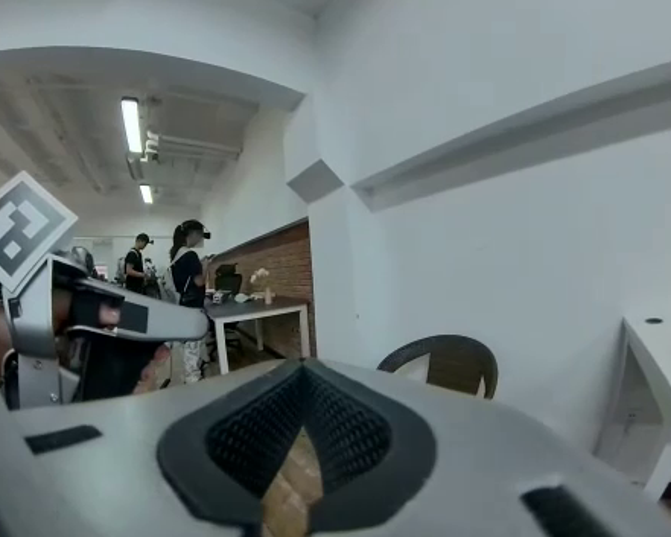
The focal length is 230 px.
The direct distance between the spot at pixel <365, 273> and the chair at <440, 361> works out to 0.58 m.
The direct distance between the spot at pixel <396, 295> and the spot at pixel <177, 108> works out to 3.20 m.
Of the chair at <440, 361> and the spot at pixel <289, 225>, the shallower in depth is the chair at <440, 361>.
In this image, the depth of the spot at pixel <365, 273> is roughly 1.29 m.
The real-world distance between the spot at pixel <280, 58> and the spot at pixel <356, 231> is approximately 1.23 m.
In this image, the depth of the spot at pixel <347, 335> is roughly 1.30 m.
